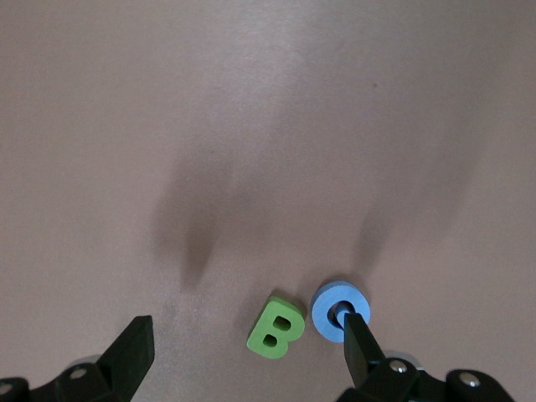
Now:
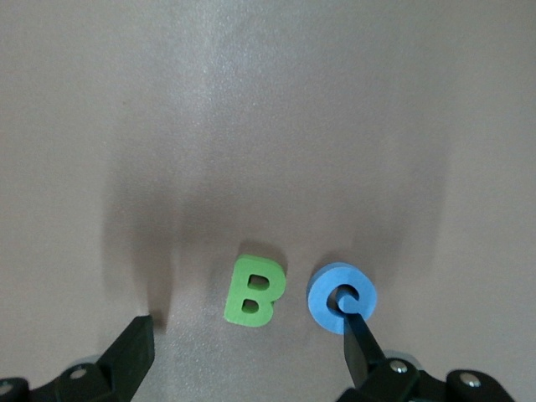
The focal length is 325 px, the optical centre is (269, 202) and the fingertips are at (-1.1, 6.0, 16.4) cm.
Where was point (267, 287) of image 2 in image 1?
[288, 329]
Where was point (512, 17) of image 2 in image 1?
out of view
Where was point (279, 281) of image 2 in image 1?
[299, 326]
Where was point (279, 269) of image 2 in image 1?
[300, 315]
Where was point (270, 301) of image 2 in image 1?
[287, 341]
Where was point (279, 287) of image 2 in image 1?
[298, 331]
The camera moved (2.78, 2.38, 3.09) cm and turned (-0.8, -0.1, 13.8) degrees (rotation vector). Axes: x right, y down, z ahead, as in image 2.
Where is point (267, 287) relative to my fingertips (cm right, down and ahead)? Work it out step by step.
In image 1: (288, 329)
Lens distortion: small
Corrected for the turn = (288, 329) rotated by (0.8, 0.1, -13.8) degrees = (318, 316)
Parallax in x = 318 - 267 = 51 px
Pixels from centre = 318 - 269 = 49 px
Depth = (focal length × move right - pixels from centre × move ahead) / parallax = (325 × 2.78 - 49 × 3.09) / 51 = (903.5 - 151.41) / 51 = 752.09 / 51 = 14.7 cm
Right of the camera = (x - centre x) × depth / focal length = (267 - 269) × 14.7 / 325 = -0.1 cm
Down from the camera = (y - centre y) × depth / focal length = (287 - 202) × 14.7 / 325 = 3.8 cm
From the fingertips = (right, down, depth) - fingertips = (-0.1, 3.8, 14.7) - (-1.1, 6.0, 16.4) = (1.0, -2.2, -1.7) cm
If I closed now, would that point be between the fingertips? no
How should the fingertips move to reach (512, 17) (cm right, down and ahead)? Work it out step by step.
In image 1: out of view, so can't triangulate
Estimated depth ≈ 14.4 cm
Right of the camera = (x - centre x) × depth / focal length = (512 - 269) × 14.4 / 325 = 10.8 cm
Down from the camera = (y - centre y) × depth / focal length = (17 - 202) × 14.4 / 325 = -8.2 cm
From the fingertips = (right, down, depth) - fingertips = (10.8, -8.2, 14.4) - (-1.1, 6.0, 16.4) = (11.9, -14.2, -2.0) cm
If I closed now, would that point be between the fingertips? no
